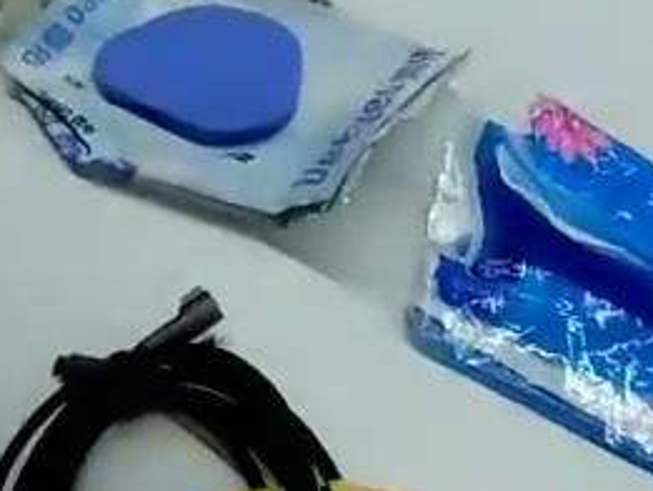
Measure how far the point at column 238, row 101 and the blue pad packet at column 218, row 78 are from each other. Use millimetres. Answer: 17 millimetres
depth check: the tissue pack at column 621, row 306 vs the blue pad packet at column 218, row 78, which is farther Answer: The blue pad packet
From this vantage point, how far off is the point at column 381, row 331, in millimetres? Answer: 156 millimetres
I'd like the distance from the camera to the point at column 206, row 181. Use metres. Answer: 0.18 metres
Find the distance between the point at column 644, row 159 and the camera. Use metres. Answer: 0.18 metres
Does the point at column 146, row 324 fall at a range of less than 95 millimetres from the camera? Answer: No
